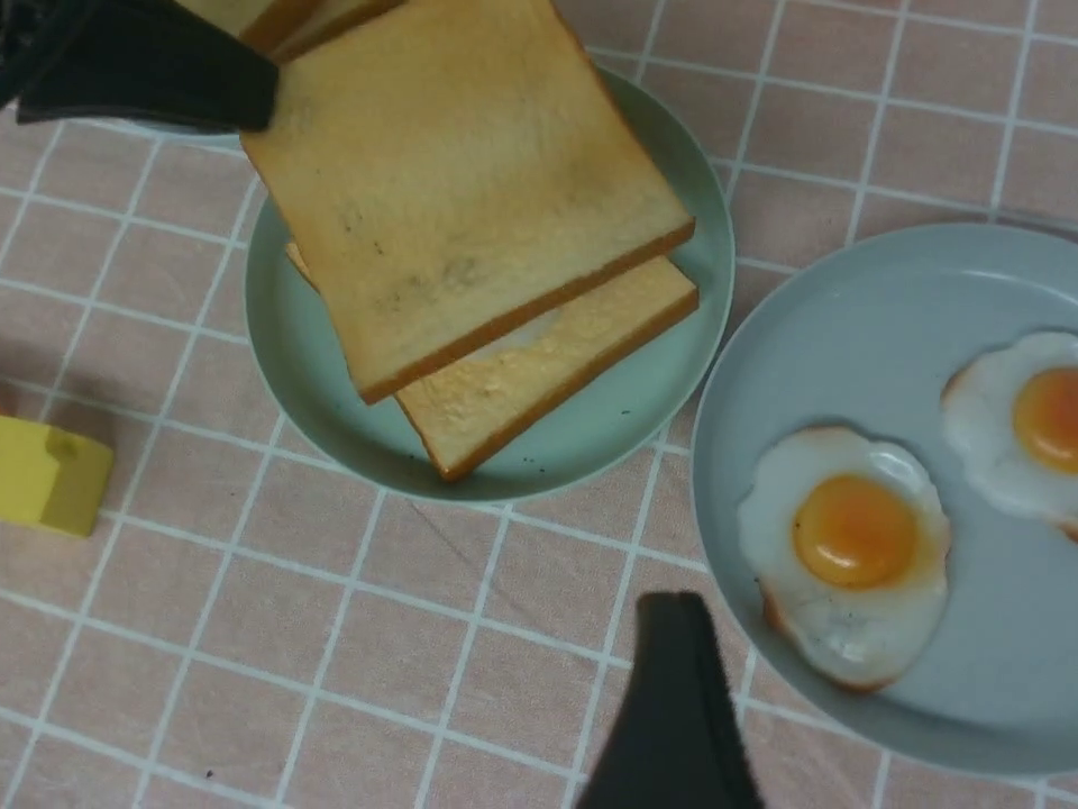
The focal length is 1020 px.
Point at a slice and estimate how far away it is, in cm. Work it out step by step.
Pixel: (473, 192)
Opposite edges: (301, 248), (605, 92)
Size in pixels = √((605 - 301)² + (248 - 92)²) = 342 px
Real size ≈ 11.0 cm
Depth = focal length · real size / size in pixels = 1020 · 11.0 / 342 = 32.8 cm
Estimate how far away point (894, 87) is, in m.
0.406
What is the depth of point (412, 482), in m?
0.367
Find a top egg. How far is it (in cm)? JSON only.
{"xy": [1067, 430], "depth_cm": 34.8}
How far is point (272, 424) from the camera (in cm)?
39.7
